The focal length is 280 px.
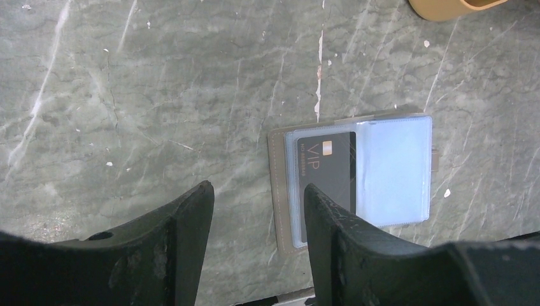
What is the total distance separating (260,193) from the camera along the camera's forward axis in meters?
0.213

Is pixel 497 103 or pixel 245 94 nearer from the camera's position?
pixel 245 94

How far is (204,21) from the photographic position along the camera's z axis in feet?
0.593

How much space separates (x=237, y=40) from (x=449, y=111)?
0.231 meters

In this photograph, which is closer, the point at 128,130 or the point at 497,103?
the point at 128,130

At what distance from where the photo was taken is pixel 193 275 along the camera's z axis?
0.362 feet

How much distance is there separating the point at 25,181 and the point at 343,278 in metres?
0.181

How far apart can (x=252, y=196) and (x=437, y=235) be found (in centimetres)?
22.7

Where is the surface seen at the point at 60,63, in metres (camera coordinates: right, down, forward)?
(-0.119, -0.052, 0.155)

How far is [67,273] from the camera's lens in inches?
1.82

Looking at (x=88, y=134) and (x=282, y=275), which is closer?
(x=88, y=134)

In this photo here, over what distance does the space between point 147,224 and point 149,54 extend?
4.92 inches

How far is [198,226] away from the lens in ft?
0.385

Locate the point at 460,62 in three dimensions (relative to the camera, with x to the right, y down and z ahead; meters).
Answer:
(0.196, -0.095, 0.280)

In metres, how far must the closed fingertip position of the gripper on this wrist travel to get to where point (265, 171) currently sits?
0.063

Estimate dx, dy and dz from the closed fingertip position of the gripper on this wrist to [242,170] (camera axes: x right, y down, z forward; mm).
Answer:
(-14, -6, 56)

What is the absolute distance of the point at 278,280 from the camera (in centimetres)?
23.1

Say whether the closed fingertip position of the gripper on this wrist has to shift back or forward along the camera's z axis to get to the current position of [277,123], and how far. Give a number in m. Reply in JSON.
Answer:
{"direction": "forward", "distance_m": 0.062}

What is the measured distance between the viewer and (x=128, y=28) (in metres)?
0.165

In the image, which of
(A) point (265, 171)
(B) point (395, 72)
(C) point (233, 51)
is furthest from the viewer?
(B) point (395, 72)

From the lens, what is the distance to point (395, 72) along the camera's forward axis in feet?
0.816

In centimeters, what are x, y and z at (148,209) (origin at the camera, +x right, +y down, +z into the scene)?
(-8.1, 3.7, 18.3)

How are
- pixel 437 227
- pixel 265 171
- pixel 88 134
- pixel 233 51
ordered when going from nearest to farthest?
1. pixel 88 134
2. pixel 233 51
3. pixel 265 171
4. pixel 437 227

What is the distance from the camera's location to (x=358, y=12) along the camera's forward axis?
22.5 centimetres

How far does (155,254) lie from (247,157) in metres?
0.135

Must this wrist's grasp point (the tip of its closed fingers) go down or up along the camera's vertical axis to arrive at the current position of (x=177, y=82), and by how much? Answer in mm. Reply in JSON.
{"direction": "up", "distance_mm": 65}

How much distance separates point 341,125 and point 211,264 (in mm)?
148
